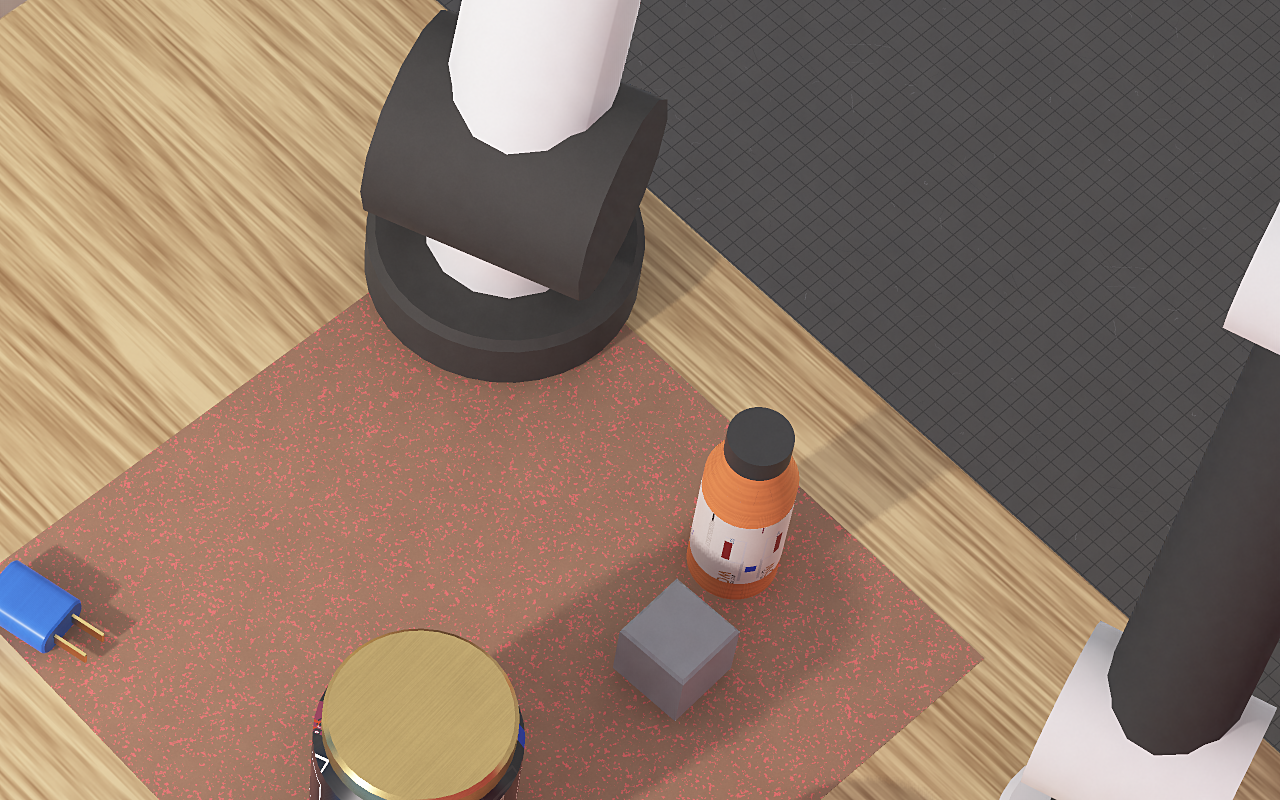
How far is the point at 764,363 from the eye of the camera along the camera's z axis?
1.874 meters

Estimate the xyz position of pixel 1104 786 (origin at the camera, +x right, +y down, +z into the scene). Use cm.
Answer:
(19.0, 15.8, 161.3)

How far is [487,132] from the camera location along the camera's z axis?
1.753 m

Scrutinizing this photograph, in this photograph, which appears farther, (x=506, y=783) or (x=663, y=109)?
(x=663, y=109)

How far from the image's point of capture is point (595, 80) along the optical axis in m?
1.735

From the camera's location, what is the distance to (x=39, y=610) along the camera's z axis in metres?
1.751

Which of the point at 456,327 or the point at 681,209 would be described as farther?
the point at 681,209

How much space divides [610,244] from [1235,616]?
396 mm

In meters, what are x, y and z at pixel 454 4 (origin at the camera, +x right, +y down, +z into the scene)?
(-0.140, -0.298, 2.972)

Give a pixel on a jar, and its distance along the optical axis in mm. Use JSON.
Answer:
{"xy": [417, 723], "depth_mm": 1637}

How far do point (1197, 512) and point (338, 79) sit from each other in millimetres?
579

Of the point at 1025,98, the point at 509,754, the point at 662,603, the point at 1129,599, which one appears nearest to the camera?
the point at 509,754

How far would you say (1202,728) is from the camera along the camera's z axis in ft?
5.222

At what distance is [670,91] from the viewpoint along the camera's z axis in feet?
9.673

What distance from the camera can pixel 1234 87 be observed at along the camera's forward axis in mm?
3000

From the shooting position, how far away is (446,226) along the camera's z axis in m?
1.781

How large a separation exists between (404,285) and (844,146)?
114.0 centimetres

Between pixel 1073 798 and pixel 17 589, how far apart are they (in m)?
0.480

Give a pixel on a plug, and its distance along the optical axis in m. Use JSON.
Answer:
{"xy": [40, 610], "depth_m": 1.751}
